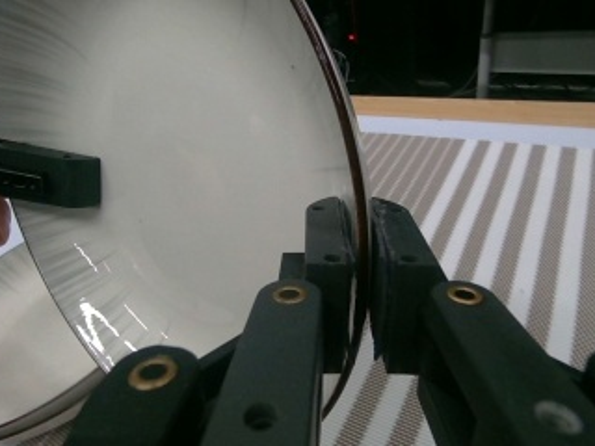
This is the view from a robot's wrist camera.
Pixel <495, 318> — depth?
Maybe 6.2 cm.
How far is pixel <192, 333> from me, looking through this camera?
Somewhere near 17.2 cm.
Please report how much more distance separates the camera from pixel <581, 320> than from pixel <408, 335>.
That's about 12.8 cm.
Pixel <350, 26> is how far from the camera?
183.1 cm.
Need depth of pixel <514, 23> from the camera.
137.5 cm or so.
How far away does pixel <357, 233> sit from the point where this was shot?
Roughly 8.7 cm from the viewpoint.
